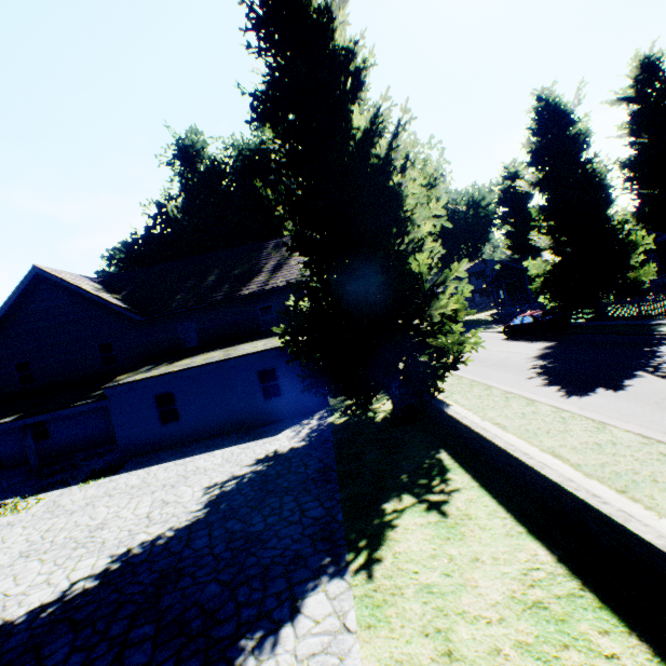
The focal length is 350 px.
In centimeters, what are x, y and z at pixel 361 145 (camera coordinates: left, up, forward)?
(-81, 541, 1002)

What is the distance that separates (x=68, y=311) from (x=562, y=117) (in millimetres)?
33239

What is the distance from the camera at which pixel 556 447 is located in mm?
7461

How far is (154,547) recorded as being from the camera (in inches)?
294

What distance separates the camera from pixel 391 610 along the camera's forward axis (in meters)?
4.47

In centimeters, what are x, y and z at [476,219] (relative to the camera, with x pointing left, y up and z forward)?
(-2177, 1715, 5234)

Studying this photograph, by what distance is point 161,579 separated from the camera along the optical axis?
249 inches

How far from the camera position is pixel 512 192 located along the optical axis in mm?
49423

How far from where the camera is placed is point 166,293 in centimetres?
2289

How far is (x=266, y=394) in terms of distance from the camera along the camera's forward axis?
17.0 meters

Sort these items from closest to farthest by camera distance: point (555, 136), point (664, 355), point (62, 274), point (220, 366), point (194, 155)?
point (664, 355) < point (220, 366) < point (62, 274) < point (555, 136) < point (194, 155)

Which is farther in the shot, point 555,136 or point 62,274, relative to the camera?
point 555,136

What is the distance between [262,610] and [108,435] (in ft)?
68.5

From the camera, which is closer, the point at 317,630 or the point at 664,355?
the point at 317,630

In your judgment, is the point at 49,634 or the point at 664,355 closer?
the point at 49,634

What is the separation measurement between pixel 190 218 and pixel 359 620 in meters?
29.4

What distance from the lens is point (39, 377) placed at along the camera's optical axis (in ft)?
69.3

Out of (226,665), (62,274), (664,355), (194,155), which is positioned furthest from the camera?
(194,155)

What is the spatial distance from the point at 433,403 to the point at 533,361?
8.66m

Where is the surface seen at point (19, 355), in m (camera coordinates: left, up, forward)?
(18.93, -1.38, 21.09)

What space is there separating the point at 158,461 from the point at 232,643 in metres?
11.5

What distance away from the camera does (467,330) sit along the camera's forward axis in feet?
121

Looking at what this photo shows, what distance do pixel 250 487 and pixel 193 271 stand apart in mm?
19036
